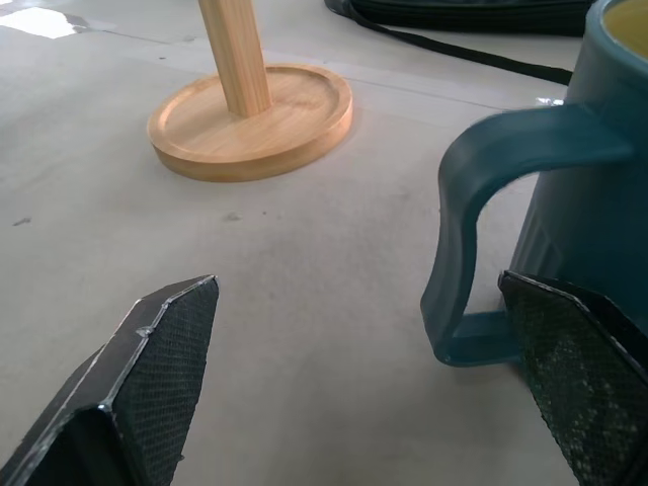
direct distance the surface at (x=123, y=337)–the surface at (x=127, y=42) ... 16.2 inches
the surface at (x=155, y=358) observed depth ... 2.6 inches
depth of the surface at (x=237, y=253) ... 6.9 inches
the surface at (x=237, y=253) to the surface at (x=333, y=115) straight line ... 4.1 inches
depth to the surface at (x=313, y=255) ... 6.7 inches
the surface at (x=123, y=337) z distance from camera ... 2.6 inches
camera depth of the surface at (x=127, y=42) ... 15.1 inches
